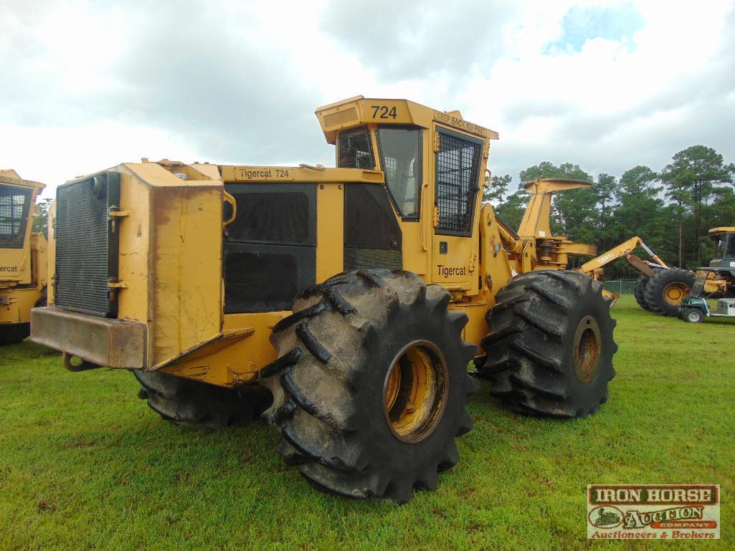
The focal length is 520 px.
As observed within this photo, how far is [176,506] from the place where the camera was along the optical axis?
10.7ft

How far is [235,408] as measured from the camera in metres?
4.80

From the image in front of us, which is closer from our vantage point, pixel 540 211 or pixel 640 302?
pixel 540 211

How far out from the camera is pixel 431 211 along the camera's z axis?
4812 millimetres

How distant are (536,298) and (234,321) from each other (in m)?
2.94

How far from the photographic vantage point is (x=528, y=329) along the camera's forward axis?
4910 millimetres

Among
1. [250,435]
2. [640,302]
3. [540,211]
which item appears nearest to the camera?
[250,435]

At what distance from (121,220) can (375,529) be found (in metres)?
2.38

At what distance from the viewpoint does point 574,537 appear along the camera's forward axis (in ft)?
9.77

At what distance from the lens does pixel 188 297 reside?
10.2ft

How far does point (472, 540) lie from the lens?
2.92 m

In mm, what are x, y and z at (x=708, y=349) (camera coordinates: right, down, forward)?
(6672, 1444, 10156)

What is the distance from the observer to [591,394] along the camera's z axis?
5.22 m

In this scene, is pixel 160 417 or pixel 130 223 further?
pixel 160 417

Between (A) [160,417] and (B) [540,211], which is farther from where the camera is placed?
(B) [540,211]

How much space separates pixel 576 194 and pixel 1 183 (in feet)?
181

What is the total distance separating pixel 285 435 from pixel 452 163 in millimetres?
3211

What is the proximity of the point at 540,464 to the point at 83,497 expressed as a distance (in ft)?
10.6

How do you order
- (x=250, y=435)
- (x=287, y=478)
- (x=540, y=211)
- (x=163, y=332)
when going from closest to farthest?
(x=163, y=332)
(x=287, y=478)
(x=250, y=435)
(x=540, y=211)

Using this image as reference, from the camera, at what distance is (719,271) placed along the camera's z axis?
57.9ft

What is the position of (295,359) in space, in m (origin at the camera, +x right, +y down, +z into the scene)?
(-0.44, 0.52, 3.20)

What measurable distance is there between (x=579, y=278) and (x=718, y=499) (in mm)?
2448

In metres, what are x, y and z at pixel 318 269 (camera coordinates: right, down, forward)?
(-0.38, -0.05, 4.02)
